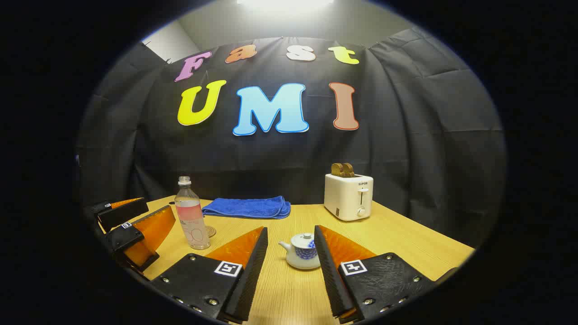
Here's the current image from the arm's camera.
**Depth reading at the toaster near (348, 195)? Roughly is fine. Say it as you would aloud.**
Forty-two centimetres

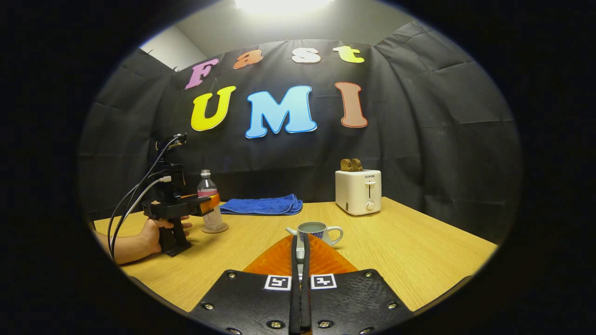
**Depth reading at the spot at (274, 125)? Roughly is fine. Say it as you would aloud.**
Sixty-eight centimetres

